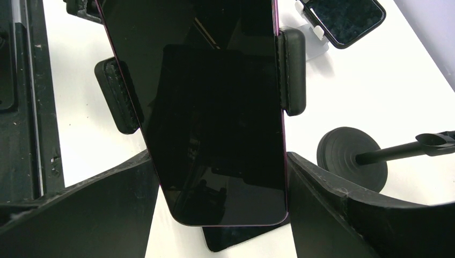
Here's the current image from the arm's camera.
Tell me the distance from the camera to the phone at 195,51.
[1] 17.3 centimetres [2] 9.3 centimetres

2

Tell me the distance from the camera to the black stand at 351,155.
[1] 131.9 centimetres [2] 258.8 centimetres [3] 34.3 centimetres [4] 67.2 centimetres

3

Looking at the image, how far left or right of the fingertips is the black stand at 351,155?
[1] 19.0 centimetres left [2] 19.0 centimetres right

2

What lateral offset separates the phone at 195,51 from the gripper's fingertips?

1.0 centimetres left

